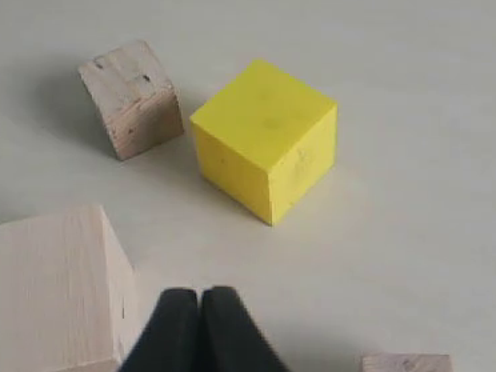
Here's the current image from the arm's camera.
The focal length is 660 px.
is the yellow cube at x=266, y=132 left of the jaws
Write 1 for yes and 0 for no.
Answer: 0
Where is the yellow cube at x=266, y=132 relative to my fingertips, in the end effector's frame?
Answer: 0.043 m to the right, 0.042 m down, 0.241 m forward
